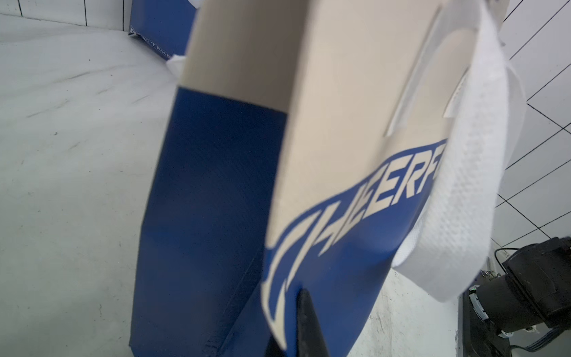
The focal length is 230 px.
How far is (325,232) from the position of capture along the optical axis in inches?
3.00

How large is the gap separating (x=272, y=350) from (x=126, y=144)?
11.00 inches

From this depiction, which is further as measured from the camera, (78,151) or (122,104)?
(122,104)

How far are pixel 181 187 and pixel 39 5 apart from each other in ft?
1.65

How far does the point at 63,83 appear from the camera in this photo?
10.86 inches

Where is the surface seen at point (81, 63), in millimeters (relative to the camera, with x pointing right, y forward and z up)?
(-277, 310, 147)

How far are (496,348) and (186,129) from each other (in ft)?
1.55

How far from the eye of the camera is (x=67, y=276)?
17.1cm

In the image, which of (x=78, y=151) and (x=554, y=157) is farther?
(x=554, y=157)

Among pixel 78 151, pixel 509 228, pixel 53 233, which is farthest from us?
pixel 509 228

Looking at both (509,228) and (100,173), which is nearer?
(100,173)

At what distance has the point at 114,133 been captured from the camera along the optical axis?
265mm

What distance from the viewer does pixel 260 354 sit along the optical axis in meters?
0.08

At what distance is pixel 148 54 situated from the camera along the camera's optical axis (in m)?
0.40

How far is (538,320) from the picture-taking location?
0.31 metres

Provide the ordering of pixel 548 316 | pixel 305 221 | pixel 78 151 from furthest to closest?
pixel 548 316 → pixel 78 151 → pixel 305 221

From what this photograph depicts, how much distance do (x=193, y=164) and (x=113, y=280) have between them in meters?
0.17

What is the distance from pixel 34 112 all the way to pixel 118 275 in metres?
0.19

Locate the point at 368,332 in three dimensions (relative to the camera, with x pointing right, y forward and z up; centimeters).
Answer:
(9.1, 25.5, -15.8)

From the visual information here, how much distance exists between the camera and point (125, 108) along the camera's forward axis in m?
0.30

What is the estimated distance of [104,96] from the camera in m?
0.29

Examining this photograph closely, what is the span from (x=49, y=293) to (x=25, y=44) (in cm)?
30.8

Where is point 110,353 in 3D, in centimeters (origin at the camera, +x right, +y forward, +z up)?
(-11.7, 15.7, -10.8)
